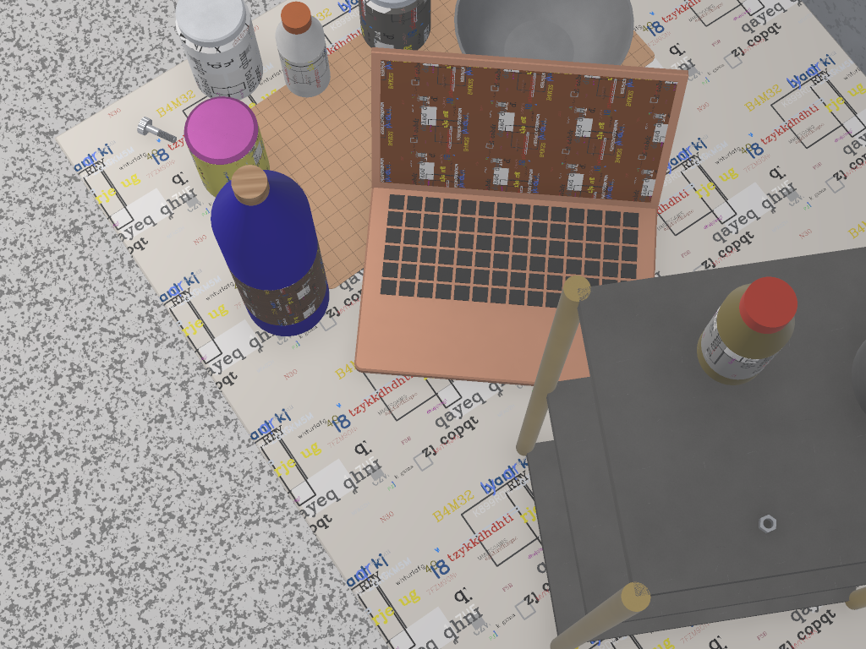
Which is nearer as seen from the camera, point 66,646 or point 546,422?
point 546,422

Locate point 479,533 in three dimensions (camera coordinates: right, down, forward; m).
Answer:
(0.047, 0.208, 1.360)

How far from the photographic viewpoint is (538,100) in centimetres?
133.7

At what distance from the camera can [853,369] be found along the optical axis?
0.87 meters

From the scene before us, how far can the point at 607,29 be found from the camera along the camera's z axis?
4.873ft

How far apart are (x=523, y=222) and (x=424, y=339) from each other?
164mm

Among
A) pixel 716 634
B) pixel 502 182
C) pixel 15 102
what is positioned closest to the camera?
pixel 716 634

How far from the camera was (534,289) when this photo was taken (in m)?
1.42

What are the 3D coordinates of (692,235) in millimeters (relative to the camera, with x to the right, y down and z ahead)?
(274, -94, 1450)

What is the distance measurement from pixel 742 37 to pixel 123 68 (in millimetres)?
1108

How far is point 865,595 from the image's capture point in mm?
1278

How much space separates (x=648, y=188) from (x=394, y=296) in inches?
11.25

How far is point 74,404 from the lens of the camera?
206.7cm

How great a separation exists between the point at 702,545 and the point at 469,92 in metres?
0.63

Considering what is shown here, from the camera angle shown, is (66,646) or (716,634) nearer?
(716,634)

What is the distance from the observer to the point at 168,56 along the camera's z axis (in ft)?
7.32

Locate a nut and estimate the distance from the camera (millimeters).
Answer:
(770,520), 841 millimeters

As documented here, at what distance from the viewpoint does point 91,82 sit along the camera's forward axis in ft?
7.28
